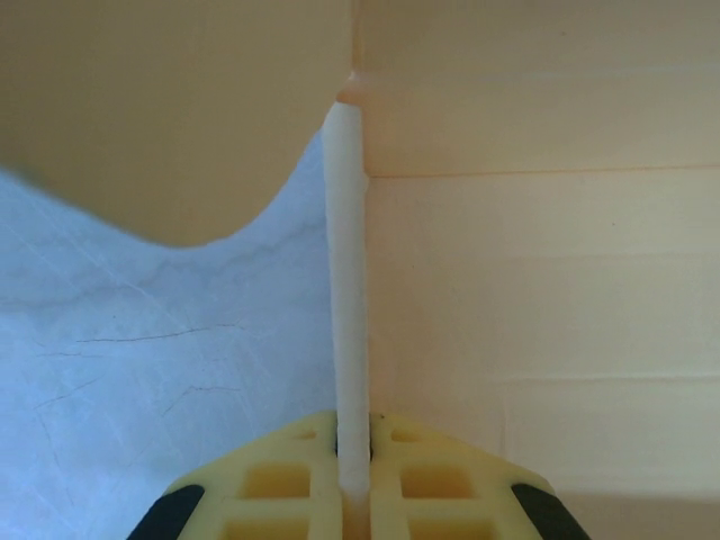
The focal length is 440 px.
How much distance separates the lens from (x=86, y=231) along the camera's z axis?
4.57 inches

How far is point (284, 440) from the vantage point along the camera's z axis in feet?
0.249

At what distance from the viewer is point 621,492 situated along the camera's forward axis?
100mm

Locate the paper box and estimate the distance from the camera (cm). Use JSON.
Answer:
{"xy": [540, 281], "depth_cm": 10.1}

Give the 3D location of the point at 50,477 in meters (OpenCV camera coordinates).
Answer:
(-0.079, 0.054, 0.114)

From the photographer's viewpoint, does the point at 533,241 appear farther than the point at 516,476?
Yes

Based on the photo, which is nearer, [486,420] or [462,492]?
[462,492]

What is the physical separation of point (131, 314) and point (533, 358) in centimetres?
10.0

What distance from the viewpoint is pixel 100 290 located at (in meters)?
0.115

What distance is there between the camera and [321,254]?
4.36 inches

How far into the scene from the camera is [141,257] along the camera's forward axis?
114mm

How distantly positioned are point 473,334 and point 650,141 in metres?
0.057

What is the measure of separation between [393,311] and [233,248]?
0.143 ft

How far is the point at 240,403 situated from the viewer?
0.363 ft

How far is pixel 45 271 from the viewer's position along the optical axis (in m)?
0.116

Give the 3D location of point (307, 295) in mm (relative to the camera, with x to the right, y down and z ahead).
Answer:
(-11, 6, 111)

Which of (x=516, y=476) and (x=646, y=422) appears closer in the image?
(x=516, y=476)

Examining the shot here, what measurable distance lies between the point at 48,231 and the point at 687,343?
0.527 feet
